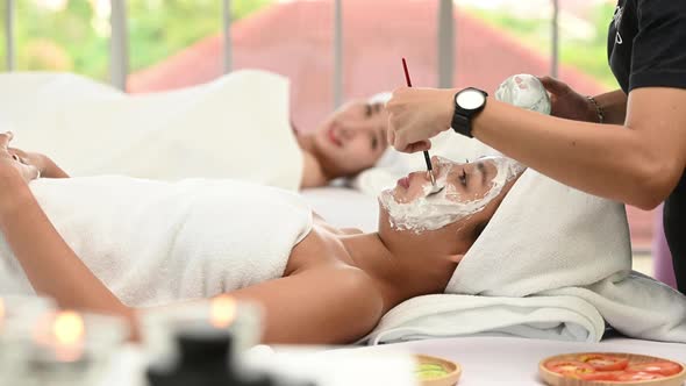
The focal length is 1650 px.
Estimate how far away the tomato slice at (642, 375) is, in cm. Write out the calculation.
Edges: (620, 376), (665, 376)
True size ≈ 5.6 cm
Size in pixels = 665 - 620 = 45 px
Depth = focal length · true size / size in pixels = 1650 · 5.6 / 45 = 205.3 cm
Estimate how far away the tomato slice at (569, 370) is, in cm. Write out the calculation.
Edges: (543, 367), (594, 370)
True size ≈ 6.6 cm
Size in pixels = √((594 - 543)² + (370 - 367)²) = 51 px
Depth = focal length · true size / size in pixels = 1650 · 6.6 / 51 = 213.5 cm
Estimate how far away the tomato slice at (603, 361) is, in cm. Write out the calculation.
Edges: (579, 359), (628, 362)
True size ≈ 6.4 cm
Size in pixels = √((628 - 579)² + (362 - 359)²) = 49 px
Depth = focal length · true size / size in pixels = 1650 · 6.4 / 49 = 215.5 cm
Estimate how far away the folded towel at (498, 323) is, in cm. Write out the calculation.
Edges: (377, 326), (605, 323)
True size ≈ 31.8 cm
Size in pixels = √((605 - 377)² + (326 - 323)²) = 228 px
Depth = focal length · true size / size in pixels = 1650 · 31.8 / 228 = 230.1 cm
